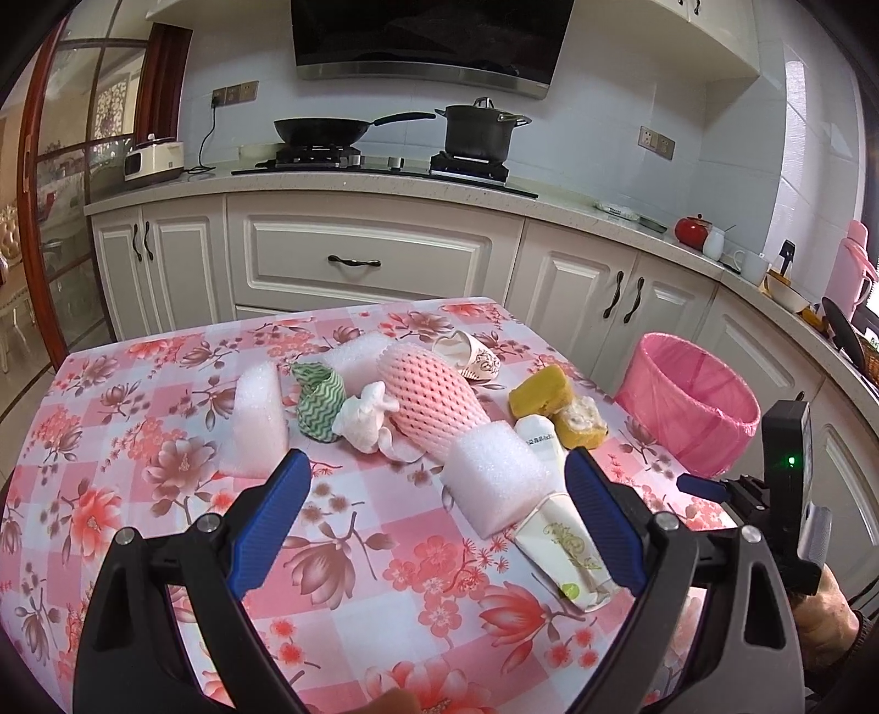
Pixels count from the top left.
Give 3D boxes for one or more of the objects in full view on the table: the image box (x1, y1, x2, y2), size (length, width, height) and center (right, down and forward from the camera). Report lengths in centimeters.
- white foam block: [441, 421, 560, 539], [7.0, 6.0, 6.3], [4.5, 10.0, 25.0] cm
- white crumpled tissue: [332, 381, 424, 463], [7.3, 3.1, 6.4], [-5.2, 6.2, 28.2] cm
- crushed paper cup: [291, 362, 346, 443], [4.6, 2.1, 7.5], [-10.7, 4.4, 28.4] cm

